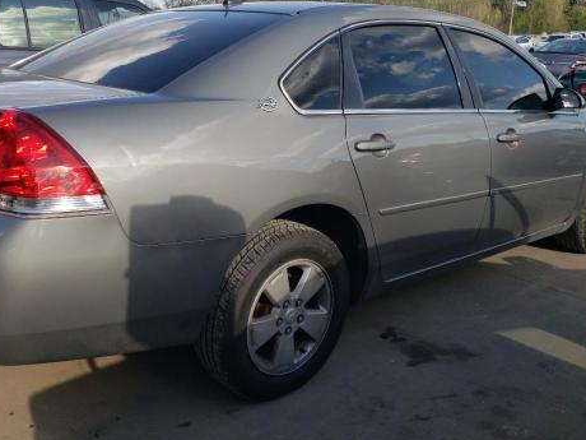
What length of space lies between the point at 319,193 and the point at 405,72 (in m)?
0.96

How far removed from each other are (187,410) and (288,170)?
1055mm

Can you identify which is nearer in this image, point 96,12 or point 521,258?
point 521,258

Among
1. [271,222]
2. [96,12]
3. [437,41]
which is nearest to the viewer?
[271,222]

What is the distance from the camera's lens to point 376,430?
277 centimetres

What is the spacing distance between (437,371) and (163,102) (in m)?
1.78

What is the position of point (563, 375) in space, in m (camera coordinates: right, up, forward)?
(1.24, -0.71, 3.32)

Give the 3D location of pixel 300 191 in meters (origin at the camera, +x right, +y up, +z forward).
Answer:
(0.03, 0.11, 2.77)

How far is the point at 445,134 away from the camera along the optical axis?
3.47 metres

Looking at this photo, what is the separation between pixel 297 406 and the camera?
291 centimetres

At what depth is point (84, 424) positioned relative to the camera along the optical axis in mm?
2677

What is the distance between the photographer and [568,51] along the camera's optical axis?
54.0 ft

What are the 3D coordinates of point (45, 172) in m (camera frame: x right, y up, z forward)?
(-0.79, 0.15, 2.17)

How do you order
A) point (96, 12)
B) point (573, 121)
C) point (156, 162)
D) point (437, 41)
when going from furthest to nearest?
point (96, 12), point (573, 121), point (437, 41), point (156, 162)

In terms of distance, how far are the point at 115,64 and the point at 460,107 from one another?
1.79m

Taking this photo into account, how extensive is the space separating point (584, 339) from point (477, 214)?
83cm

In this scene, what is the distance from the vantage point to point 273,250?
8.87 feet

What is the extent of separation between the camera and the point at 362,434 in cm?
274

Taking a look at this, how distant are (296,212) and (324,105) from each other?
47cm

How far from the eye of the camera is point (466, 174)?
11.8ft

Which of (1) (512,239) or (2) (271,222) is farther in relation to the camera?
(1) (512,239)

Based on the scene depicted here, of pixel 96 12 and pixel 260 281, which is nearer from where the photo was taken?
pixel 260 281

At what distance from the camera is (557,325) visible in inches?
152
